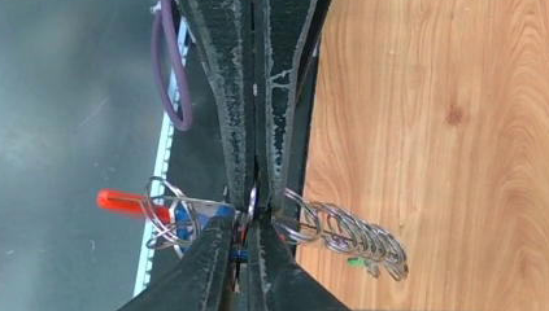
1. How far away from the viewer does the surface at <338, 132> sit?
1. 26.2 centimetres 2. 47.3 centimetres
2
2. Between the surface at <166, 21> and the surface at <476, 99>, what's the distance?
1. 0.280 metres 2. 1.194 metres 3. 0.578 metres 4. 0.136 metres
1
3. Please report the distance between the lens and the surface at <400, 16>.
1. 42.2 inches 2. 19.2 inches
2
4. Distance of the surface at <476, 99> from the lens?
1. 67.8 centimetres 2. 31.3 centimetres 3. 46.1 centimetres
3
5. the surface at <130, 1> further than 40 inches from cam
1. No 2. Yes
1
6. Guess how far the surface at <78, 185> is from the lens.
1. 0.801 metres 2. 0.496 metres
2
